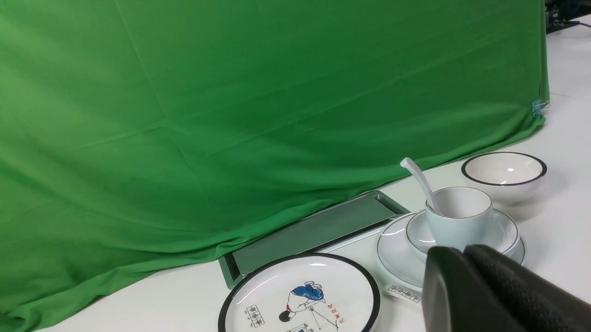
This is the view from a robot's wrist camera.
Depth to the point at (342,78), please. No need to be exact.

approx. 26 inches

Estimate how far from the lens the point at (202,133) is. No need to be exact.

approx. 24 inches

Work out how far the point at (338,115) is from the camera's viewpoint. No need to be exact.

approx. 27 inches

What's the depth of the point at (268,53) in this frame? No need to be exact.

approx. 24 inches

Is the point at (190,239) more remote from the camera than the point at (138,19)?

yep

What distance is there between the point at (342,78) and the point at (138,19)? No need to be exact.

approx. 12 inches

